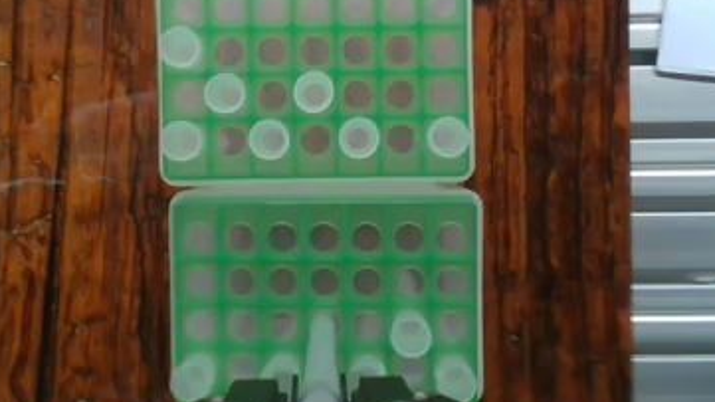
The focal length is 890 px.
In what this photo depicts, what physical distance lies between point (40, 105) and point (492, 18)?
244 mm

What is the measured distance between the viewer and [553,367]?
0.491 meters

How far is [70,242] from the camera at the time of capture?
1.571 feet

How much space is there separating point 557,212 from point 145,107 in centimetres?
22.7

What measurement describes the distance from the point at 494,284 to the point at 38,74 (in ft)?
0.877

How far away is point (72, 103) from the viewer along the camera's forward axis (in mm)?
471

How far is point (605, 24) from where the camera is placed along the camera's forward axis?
1.543 feet

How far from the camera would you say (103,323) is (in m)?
0.484

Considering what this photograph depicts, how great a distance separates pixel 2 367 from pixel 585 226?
322mm

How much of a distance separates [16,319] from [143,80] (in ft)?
0.480

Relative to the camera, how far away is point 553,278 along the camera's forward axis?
48.5 cm

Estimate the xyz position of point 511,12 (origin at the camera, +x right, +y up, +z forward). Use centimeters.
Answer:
(8.2, 9.9, 46.9)

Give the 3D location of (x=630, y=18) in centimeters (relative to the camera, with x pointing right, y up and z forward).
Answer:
(14.4, 9.6, 47.1)

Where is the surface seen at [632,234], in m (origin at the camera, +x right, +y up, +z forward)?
(0.147, -0.018, 0.485)

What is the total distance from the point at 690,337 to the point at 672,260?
4.3cm

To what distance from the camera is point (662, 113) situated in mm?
478

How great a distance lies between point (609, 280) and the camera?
0.486m

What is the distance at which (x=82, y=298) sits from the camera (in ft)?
1.582
